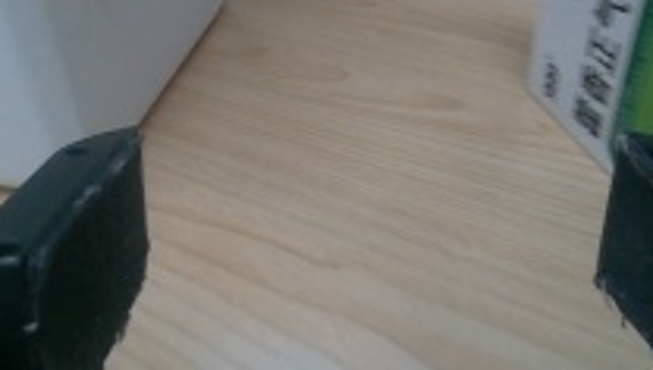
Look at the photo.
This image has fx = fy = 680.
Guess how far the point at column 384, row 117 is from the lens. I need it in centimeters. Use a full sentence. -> The camera is separated from the point at column 384, row 117 by 26.1 cm.
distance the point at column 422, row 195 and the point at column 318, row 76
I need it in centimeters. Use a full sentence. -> The straight-line distance between the point at column 422, row 195 and the point at column 318, row 76 is 8.2 cm.
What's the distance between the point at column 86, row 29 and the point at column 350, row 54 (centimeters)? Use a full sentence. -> Measured in 3D, the distance from the point at column 86, row 29 to the point at column 350, row 54 is 12.5 cm.
